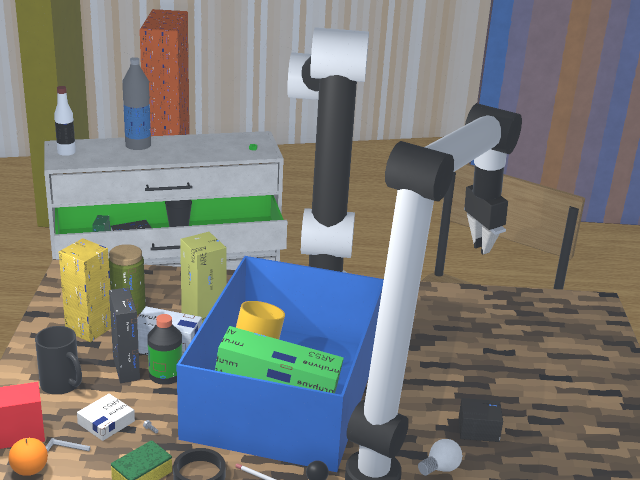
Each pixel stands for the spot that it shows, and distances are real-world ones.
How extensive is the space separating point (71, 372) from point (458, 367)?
30.78 inches

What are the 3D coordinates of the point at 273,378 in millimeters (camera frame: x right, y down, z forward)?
(-84, 249, 1795)

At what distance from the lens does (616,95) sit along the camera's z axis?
420.6 centimetres

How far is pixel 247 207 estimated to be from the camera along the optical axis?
3.54 metres

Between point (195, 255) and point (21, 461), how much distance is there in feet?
1.77

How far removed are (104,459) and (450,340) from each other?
0.79 metres

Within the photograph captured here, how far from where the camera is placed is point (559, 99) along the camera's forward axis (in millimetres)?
4222

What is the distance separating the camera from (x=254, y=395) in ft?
5.72

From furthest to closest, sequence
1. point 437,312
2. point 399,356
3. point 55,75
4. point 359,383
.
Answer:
1. point 55,75
2. point 437,312
3. point 359,383
4. point 399,356

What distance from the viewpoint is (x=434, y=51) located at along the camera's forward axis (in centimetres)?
502.3

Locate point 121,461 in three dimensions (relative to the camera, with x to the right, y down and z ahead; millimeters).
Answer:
(-343, 383, 1724)

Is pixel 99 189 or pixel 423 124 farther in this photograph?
pixel 423 124

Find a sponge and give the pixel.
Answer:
[143,464]

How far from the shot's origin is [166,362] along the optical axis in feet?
6.40

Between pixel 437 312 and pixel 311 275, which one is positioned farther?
pixel 437 312

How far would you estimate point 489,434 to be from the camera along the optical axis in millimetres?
1868

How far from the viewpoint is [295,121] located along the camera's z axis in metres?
5.04

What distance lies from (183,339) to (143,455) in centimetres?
32.7
